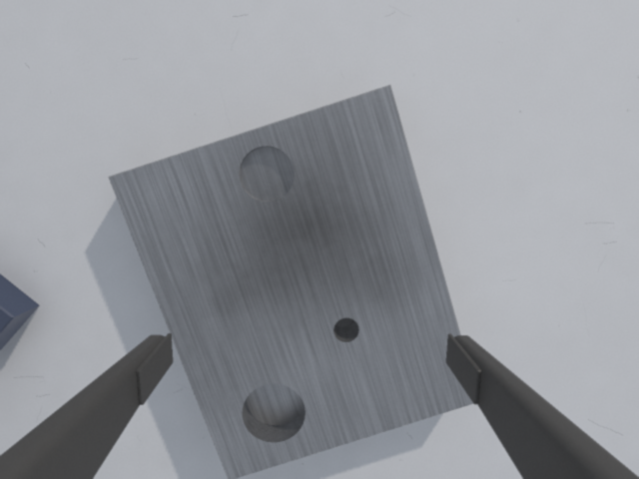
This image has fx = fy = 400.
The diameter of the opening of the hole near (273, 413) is 2.2 cm.
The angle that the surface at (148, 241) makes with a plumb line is 90 deg.
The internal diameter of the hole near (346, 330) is 0.9 cm.
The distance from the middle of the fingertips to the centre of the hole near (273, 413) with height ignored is 3.9 cm.
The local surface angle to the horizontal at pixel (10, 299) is 90 deg.
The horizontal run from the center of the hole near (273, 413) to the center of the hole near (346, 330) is 3.9 cm.
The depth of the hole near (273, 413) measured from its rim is 1.0 cm.
